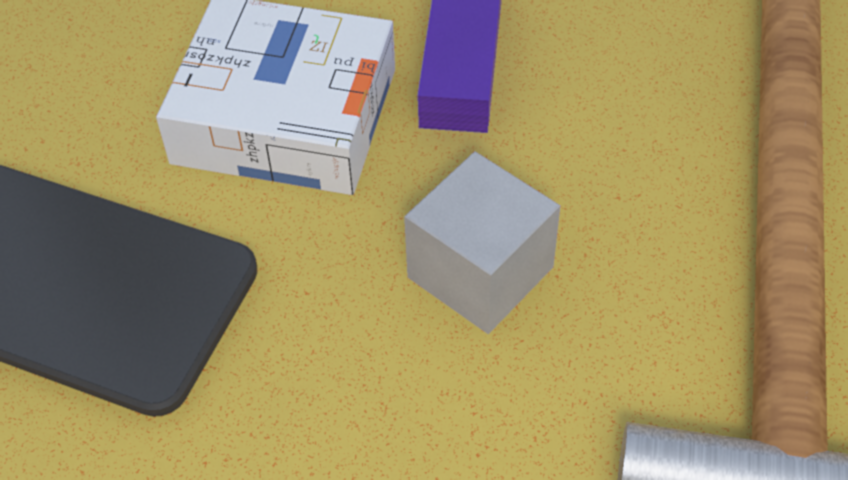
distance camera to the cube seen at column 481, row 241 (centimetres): 44.2
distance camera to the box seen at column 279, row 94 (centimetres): 49.8
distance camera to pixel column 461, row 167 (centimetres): 46.2
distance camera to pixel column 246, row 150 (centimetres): 49.7
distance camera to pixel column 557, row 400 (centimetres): 44.9
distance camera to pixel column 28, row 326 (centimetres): 46.2
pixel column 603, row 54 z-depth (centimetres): 54.9
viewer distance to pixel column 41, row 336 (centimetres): 45.9
